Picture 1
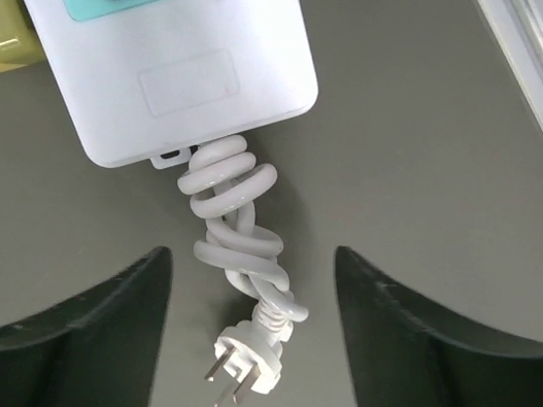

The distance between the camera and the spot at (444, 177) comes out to 19.3 centimeters.
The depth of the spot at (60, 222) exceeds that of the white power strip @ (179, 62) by 4.6 centimeters.
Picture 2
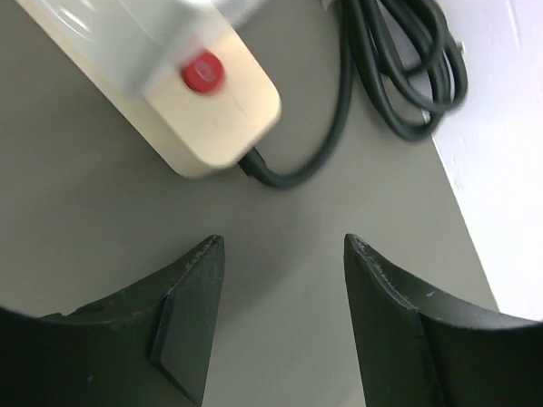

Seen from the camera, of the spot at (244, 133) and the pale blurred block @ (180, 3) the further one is the spot at (244, 133).
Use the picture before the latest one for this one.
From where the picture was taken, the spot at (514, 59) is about 18.2 centimeters away.
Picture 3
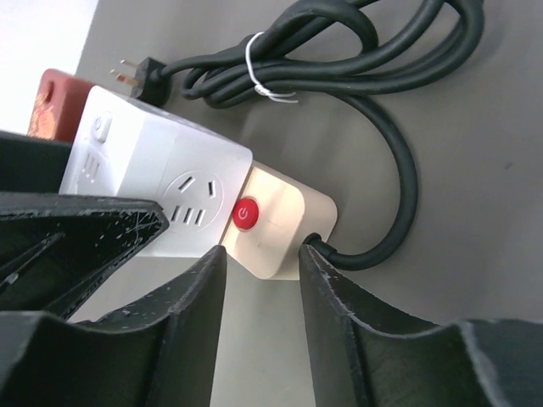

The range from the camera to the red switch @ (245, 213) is 15.8 centimeters.
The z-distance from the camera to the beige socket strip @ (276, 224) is 14.9 centimeters.
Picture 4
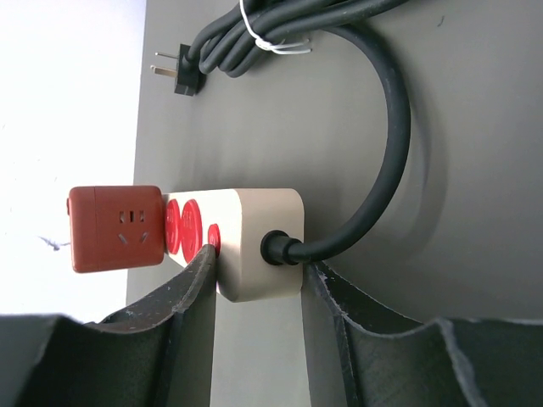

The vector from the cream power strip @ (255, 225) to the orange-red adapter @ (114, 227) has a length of 13.2 centimeters.
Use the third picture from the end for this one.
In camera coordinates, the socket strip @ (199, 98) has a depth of 12.4 centimeters.
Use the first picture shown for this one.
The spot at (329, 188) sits 18.8 centimeters from the camera.
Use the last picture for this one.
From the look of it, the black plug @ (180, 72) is 27.3 centimeters from the camera.
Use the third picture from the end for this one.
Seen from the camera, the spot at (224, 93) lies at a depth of 12.8 centimeters.
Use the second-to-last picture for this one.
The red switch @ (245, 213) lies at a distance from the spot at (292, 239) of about 2.8 centimeters.
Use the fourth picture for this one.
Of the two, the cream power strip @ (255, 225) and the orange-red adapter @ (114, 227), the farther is the orange-red adapter.
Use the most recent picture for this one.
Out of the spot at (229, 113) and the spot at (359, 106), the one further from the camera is the spot at (229, 113).
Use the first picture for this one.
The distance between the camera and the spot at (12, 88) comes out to 16.1 centimeters.
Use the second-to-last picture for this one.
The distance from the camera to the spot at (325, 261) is 12.0 centimeters.
